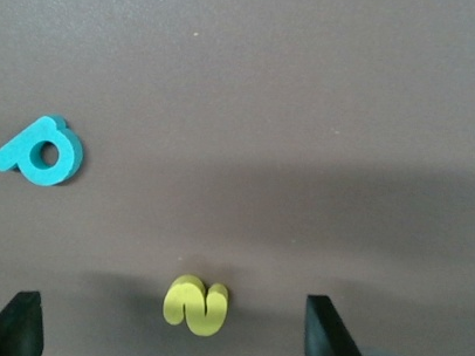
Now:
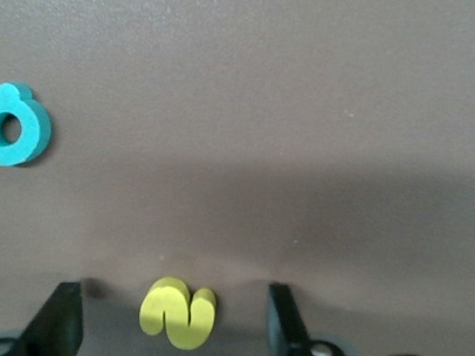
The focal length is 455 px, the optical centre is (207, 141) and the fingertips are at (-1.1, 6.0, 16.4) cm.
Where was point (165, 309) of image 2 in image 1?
[185, 302]
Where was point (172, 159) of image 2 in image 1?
[187, 175]
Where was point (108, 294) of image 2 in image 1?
[135, 290]
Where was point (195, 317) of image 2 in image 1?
[211, 309]
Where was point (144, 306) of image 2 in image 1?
[167, 300]
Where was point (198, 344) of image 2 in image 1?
[214, 332]
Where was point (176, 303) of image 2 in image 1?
[194, 297]
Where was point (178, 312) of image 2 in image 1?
[196, 304]
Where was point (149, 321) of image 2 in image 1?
[171, 313]
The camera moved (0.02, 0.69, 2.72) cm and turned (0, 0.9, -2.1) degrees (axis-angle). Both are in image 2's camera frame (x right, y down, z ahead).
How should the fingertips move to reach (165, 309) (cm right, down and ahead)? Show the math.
Match in image 1: (185, 302)
Lens distortion: small
With the camera's turn undone = (185, 302) rotated by (0, -0.9, 2.1) degrees = (172, 301)
Shift in y = 301 - 309 = -8 px, too small to triangulate
Depth by eye ≈ 15.1 cm
Right of the camera = (x - centre x) * depth / focal length = (165 - 207) * 15.1 / 455 = -1.4 cm
Down from the camera = (y - centre y) * depth / focal length = (309 - 141) * 15.1 / 455 = 5.6 cm
From the fingertips = (right, down, depth) - fingertips = (-1.4, 5.6, 15.1) - (-1.1, 6.0, 16.4) = (-0.3, -0.4, -1.3) cm
If I closed now, would that point be between the fingertips? yes
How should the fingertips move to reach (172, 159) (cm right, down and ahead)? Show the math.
Match in image 1: (187, 175)
Lens distortion: small
With the camera's turn undone = (187, 175) rotated by (0, -0.9, 2.1) degrees = (179, 174)
Shift in y = 174 - 159 = 15 px
Pixels from centre = 174 - 141 = 33 px
Depth = (focal length * move down - pixels from centre * move ahead) / shift = (455 * 0.69 - 33 * 2.72) / 15 = (313.95 - 89.76) / 15 = 224.19 / 15 = 14.9 cm
Right of the camera = (x - centre x) * depth / focal length = (172 - 207) * 14.9 / 455 = -1.1 cm
Down from the camera = (y - centre y) * depth / focal length = (159 - 141) * 14.9 / 455 = 0.6 cm
From the fingertips = (right, down, depth) - fingertips = (-1.1, 0.6, 14.9) - (-1.1, 6.0, 16.4) = (0.0, -5.4, -1.5) cm
If I closed now, would that point be between the fingertips? no
